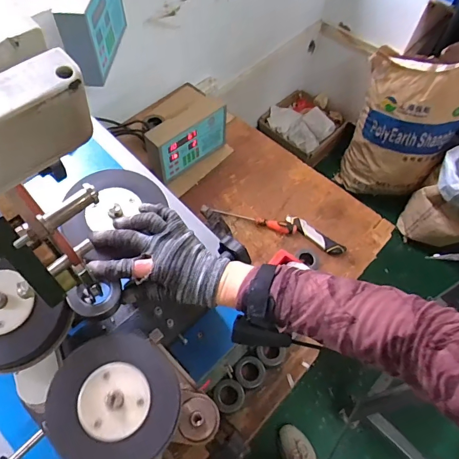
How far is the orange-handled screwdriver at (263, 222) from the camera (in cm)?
99.6
